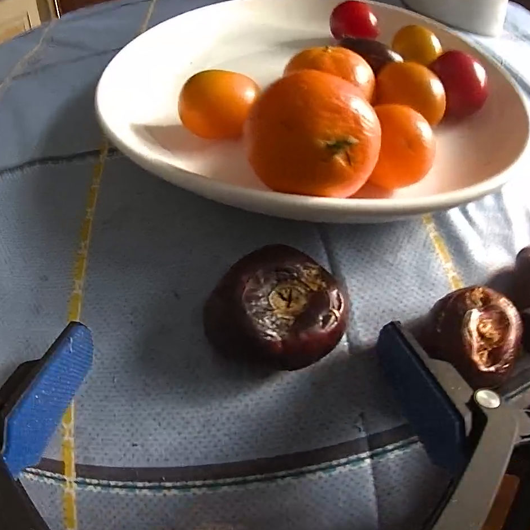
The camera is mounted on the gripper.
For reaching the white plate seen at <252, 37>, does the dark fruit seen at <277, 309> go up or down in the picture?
up

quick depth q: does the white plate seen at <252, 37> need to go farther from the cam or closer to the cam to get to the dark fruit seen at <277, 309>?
closer

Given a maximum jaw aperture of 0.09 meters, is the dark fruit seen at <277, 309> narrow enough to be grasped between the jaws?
yes

